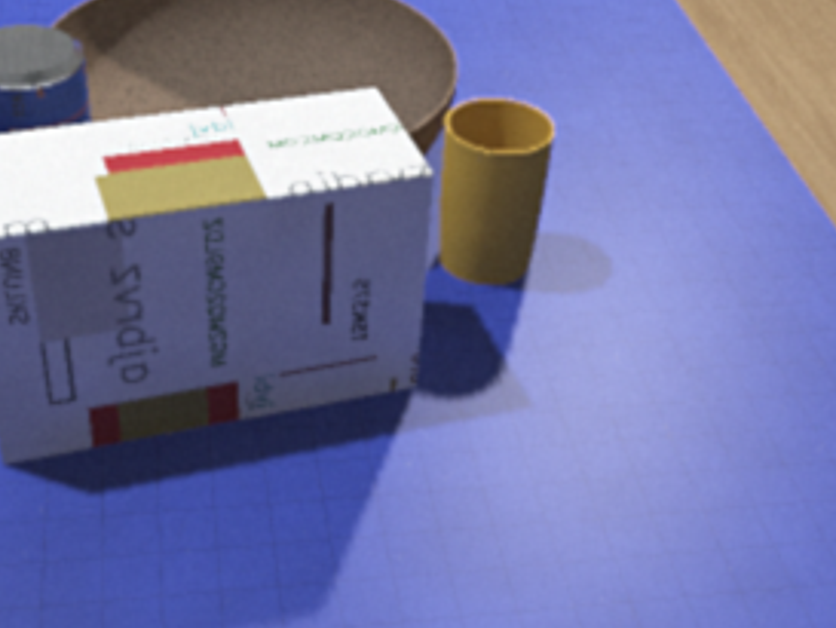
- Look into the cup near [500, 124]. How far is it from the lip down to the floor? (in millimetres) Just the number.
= 77
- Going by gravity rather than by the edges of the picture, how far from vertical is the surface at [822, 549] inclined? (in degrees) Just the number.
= 90
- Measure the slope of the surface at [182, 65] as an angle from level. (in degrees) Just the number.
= 38
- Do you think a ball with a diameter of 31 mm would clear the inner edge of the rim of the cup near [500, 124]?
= yes
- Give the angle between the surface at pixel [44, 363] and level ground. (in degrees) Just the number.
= 90
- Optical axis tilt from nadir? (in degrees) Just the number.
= 52
